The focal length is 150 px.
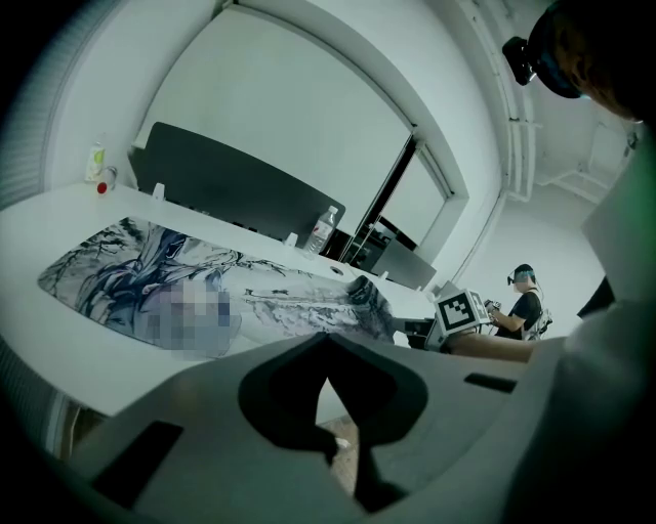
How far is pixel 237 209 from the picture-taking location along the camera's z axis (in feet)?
1.61

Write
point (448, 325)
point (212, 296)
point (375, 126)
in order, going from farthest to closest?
1. point (375, 126)
2. point (212, 296)
3. point (448, 325)

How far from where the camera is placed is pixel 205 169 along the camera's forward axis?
15.13 inches

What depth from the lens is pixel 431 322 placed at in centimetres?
23.9

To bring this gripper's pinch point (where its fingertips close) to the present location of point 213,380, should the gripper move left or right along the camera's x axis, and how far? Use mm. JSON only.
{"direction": "left", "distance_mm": 52}

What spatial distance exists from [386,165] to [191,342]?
110.3 centimetres

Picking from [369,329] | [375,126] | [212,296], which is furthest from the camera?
[375,126]

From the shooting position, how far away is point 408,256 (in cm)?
98.3

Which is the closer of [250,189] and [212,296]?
[212,296]

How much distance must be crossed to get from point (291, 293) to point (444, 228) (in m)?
1.58

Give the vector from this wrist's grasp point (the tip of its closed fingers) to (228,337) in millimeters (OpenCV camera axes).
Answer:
(-150, 57, 76)

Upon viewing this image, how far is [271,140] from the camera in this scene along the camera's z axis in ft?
1.82

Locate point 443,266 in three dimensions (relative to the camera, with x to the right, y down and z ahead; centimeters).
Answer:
(130.2, 6.9, 150.8)

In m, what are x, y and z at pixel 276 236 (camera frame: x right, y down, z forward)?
(-0.205, -0.095, 0.600)

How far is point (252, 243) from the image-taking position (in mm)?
485

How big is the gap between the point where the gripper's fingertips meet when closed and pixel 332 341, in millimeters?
17

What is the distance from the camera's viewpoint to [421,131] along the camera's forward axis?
2.555ft

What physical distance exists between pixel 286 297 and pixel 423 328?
11.48 inches

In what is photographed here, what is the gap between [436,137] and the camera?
2.493 feet

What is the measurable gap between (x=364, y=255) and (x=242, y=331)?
108.9cm

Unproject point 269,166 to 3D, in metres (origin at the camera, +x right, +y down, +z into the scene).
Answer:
(-0.198, -0.321, 0.461)

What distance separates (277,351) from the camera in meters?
0.07

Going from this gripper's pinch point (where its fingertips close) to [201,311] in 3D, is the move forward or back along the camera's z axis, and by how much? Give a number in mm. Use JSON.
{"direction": "forward", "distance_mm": 82}

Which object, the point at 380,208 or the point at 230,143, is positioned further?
the point at 380,208

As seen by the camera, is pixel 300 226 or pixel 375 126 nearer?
pixel 300 226

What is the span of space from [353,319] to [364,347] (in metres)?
0.34

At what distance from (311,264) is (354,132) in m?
0.71
